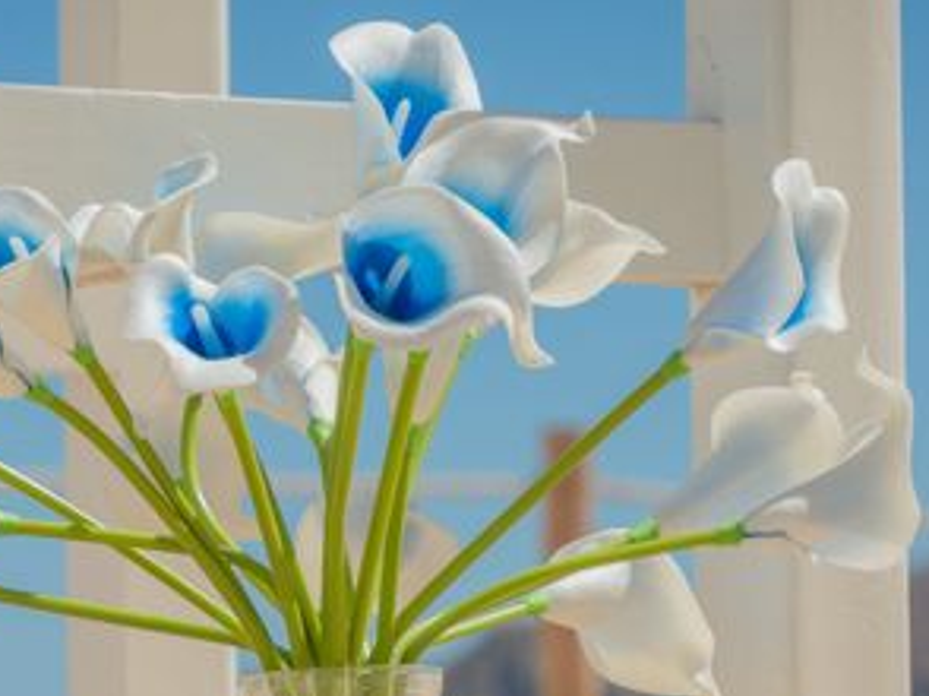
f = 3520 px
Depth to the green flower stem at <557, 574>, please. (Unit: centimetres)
141.9 centimetres

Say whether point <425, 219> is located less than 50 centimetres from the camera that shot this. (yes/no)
no

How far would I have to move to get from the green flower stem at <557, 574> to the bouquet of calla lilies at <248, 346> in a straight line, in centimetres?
17.7 centimetres

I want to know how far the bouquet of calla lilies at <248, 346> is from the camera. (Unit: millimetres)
1325 millimetres

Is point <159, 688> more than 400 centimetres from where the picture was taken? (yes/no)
no

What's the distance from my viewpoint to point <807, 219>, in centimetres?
141.3 centimetres

